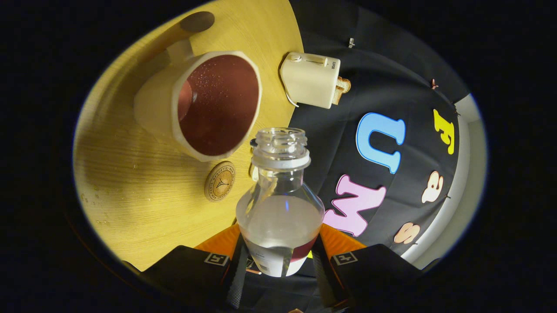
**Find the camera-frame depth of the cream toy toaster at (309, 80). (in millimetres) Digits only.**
309

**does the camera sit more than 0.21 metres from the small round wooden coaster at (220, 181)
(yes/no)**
Yes

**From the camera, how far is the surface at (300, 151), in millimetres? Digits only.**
82

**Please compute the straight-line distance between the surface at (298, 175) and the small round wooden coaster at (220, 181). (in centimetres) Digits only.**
22.3

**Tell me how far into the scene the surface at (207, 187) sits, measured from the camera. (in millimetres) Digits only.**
231

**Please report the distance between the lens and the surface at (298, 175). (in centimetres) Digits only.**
8.6

